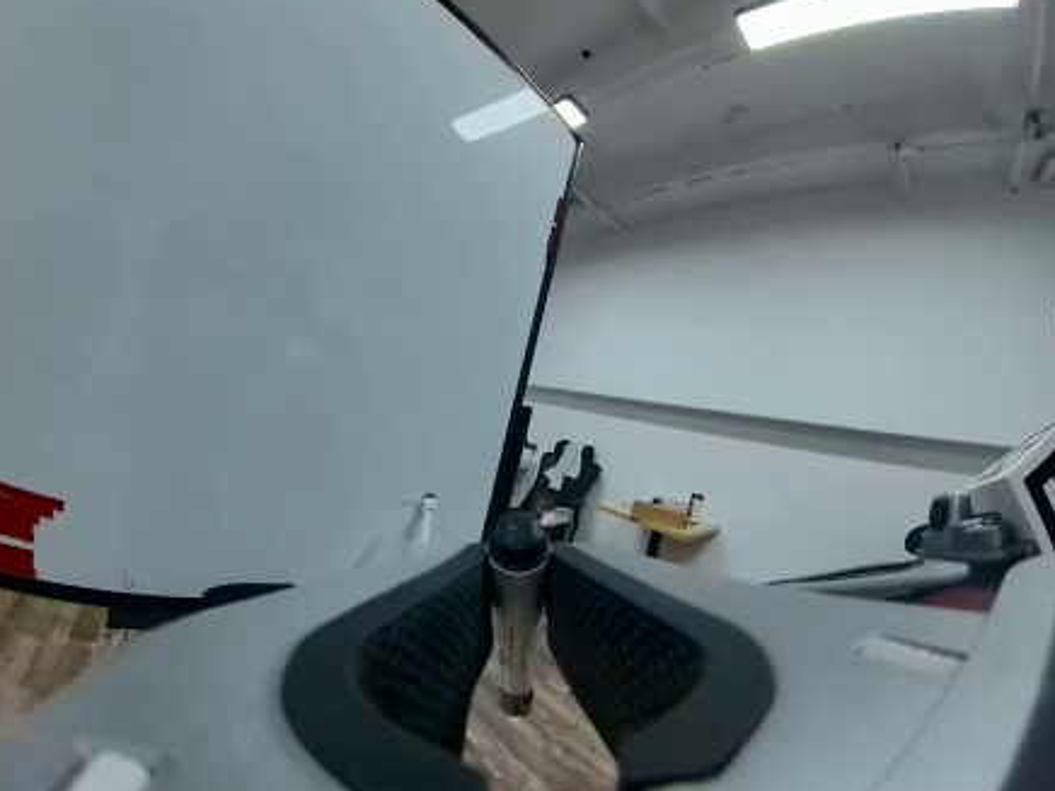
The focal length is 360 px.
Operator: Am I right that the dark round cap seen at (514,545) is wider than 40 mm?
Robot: No
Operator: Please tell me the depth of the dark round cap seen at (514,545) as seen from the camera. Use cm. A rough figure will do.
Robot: 10 cm
